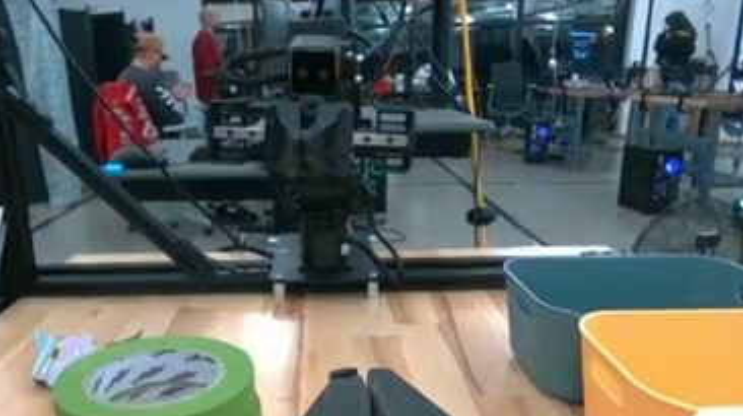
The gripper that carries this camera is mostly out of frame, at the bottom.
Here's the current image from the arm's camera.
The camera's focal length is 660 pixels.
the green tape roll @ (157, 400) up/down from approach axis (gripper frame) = down 5.3 inches
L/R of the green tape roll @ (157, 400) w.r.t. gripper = left
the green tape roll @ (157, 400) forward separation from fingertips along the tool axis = 9.1 inches
